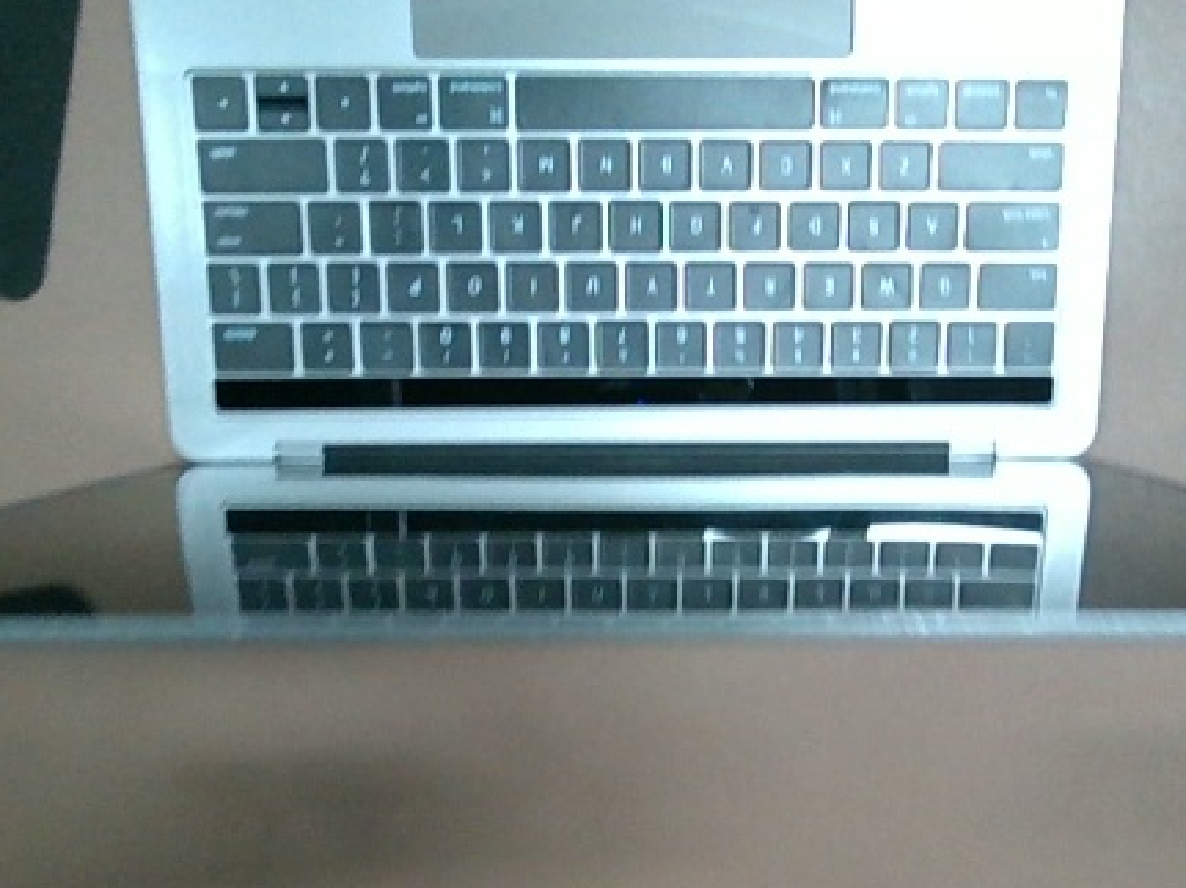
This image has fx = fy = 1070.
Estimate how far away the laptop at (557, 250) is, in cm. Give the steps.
Actual size ~ 30.1 cm
Edges: (158, 250), (1107, 250)
Apparent size = 1107 - 158 = 949 px
Depth = focal length * actual size / apparent size = 1070 * 30.1 / 949 = 33.9 cm
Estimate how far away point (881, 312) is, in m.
0.341
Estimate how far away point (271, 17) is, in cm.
32.0
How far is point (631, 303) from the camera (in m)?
0.338
